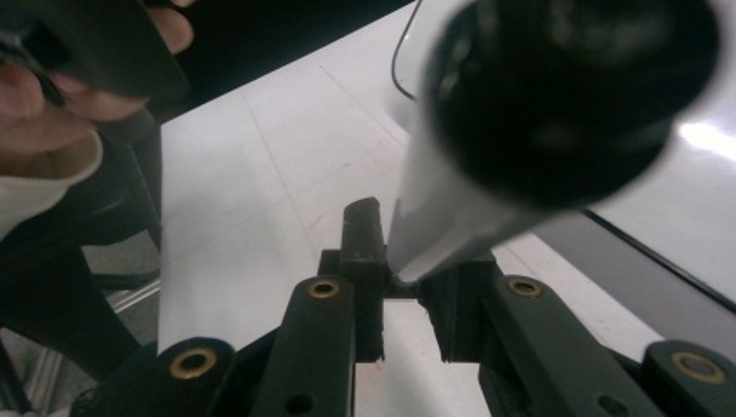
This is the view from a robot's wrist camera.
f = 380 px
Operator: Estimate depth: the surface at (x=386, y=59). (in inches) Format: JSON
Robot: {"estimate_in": 15.2}
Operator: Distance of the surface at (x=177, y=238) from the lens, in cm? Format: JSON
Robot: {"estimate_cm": 29.1}
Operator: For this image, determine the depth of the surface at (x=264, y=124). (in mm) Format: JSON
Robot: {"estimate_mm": 372}
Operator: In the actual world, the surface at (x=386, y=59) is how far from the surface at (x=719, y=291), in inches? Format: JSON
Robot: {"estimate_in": 13.0}
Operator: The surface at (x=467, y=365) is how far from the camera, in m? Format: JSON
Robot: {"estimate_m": 0.162}
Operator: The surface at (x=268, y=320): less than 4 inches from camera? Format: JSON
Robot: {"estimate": false}
